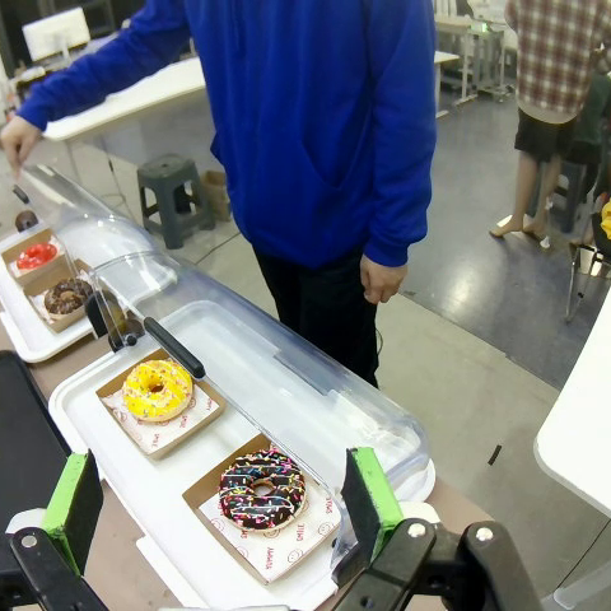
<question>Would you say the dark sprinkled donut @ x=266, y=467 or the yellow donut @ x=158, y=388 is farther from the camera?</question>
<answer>The yellow donut lies farther out.</answer>
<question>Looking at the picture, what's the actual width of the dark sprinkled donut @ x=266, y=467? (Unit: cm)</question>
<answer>Somewhere near 9.2 centimetres.</answer>
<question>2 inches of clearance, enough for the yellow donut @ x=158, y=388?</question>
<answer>No</answer>
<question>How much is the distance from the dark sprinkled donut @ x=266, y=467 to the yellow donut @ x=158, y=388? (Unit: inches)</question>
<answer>Around 7.8 inches, point to point.</answer>
